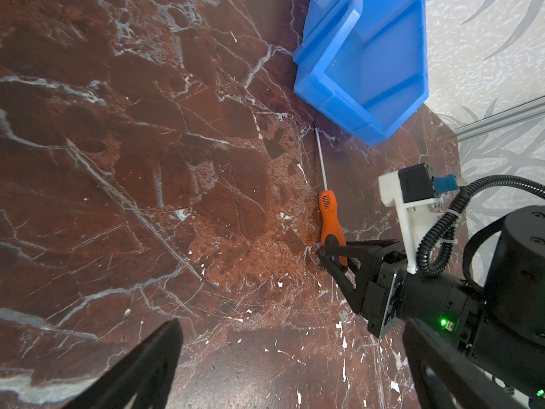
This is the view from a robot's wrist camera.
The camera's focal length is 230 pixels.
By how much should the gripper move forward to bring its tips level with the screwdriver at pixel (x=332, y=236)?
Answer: 17.2 centimeters
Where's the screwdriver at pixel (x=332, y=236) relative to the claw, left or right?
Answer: Right
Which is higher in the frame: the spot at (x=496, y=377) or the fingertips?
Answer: The fingertips
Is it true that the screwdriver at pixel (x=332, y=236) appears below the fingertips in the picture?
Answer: No
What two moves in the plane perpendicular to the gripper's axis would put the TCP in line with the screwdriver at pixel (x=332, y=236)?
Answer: Right 5.3 centimeters, down 7.2 centimeters
